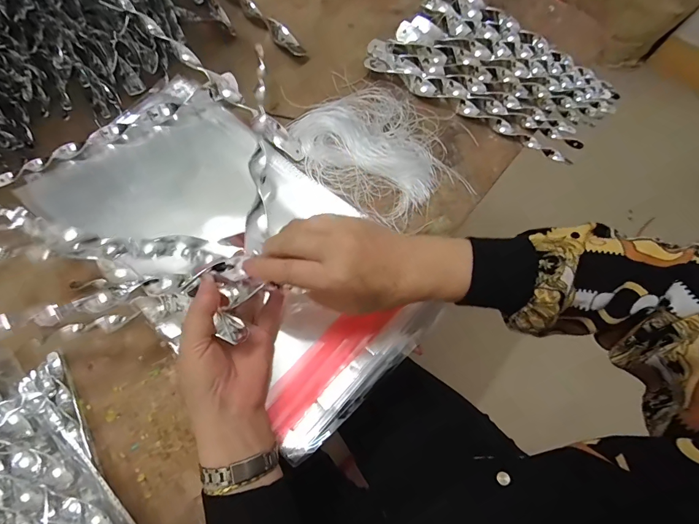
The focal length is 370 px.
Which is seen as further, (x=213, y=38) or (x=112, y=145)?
(x=213, y=38)

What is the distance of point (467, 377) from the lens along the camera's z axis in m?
1.139

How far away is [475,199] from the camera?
46.5 cm

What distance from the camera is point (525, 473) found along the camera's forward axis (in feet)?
1.704

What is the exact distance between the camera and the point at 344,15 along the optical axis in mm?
579

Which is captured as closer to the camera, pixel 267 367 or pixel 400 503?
pixel 267 367

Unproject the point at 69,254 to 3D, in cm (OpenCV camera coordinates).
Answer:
(-24.4, -0.6, 30.5)

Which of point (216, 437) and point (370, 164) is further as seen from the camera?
point (370, 164)

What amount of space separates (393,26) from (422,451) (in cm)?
64.3

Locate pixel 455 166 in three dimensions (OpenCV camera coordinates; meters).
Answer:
(0.128, -0.117, 0.478)

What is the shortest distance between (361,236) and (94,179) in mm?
351

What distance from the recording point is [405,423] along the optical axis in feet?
1.909

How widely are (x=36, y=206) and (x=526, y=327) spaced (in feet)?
1.682

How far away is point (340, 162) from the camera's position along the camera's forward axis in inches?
18.18

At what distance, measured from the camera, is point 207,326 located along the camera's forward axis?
282 millimetres

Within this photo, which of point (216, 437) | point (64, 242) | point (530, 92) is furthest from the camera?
point (530, 92)

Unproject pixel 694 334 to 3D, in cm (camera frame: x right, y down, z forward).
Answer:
(23.8, 5.1, 27.5)

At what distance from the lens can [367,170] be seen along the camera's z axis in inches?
17.99

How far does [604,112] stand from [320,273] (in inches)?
18.85

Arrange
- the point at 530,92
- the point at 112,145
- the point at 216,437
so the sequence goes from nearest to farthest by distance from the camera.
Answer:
the point at 216,437
the point at 112,145
the point at 530,92

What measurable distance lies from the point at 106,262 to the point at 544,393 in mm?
1100

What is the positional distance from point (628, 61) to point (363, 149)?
190.0 cm

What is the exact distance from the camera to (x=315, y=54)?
53.9 centimetres
